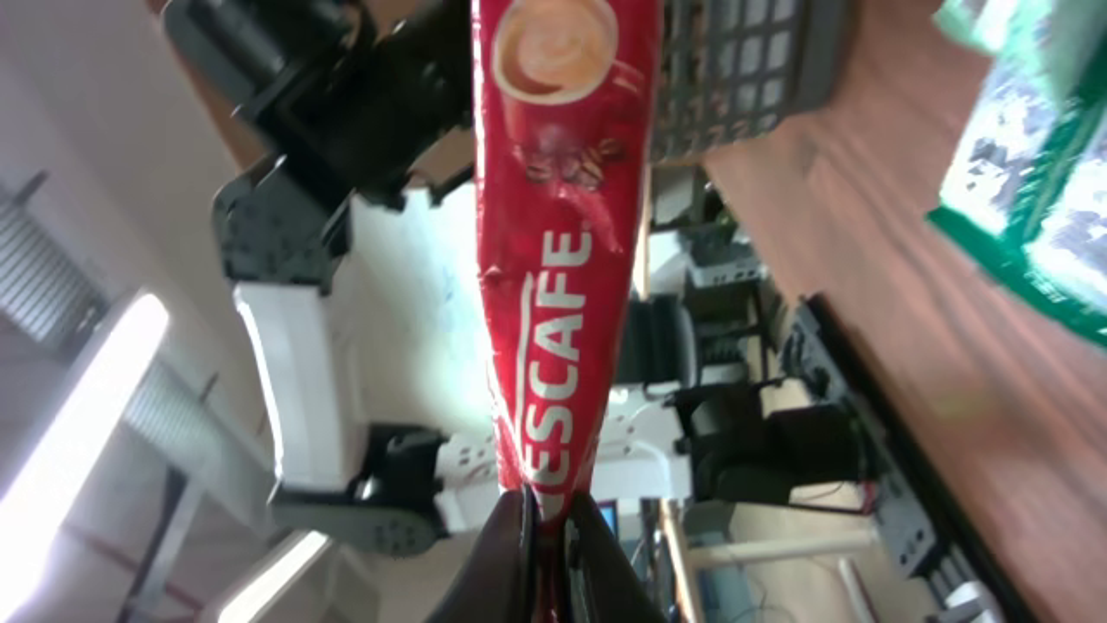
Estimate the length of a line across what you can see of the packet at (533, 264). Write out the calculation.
Real size: about 2.0 cm
Opposite edges: (479, 264), (632, 264)
Apparent size = 632 - 479 = 153 px
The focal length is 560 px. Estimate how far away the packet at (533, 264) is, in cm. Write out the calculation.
Depth = focal length * real size / apparent size = 560 * 2.0 / 153 = 7.3 cm
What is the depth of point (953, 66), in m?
0.33
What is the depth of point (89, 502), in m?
2.13
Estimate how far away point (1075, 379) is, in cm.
27.4
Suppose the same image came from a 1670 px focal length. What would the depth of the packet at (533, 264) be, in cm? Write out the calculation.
Depth = focal length * real size / apparent size = 1670 * 2.0 / 153 = 21.8 cm
